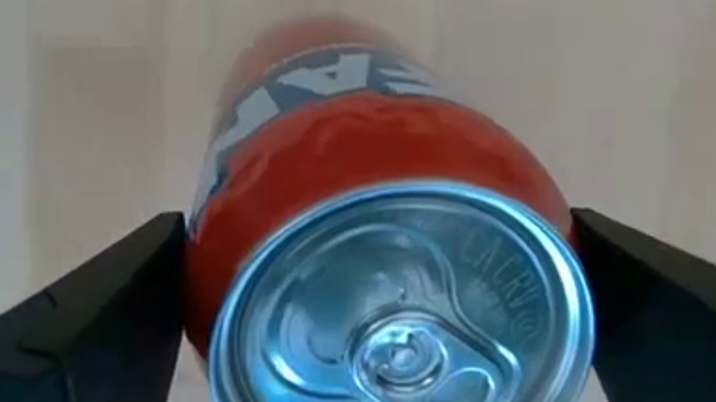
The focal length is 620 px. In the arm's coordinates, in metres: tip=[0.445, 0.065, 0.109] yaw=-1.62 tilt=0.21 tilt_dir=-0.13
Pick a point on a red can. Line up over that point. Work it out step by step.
Red can: pixel (371, 259)
Going straight down, the gripper lands at: (373, 250)
Offset right in the image: about -0.003 m
Offset up in the image: about 0.007 m
Image right, in the arm's axes = (cos(yaw), sin(yaw)) = (cos(-1.62), sin(-1.62)) = (-0.049, -0.999)
Image up, in the arm's axes = (-sin(yaw), cos(yaw)) = (0.999, -0.049)
Move = offset right * image right + offset up * image up = -0.003 * (-0.049, -0.999) + 0.007 * (0.999, -0.049) = (0.007, 0.003) m
New position = tip + move = (0.445, 0.065) + (0.007, 0.003) = (0.452, 0.068) m
Distance to move = sqrt(0.007^2 + 0.003^2) = 0.008 m
Lined up before the move (within 0.02 m)? 0.008 < 0.02, so yes
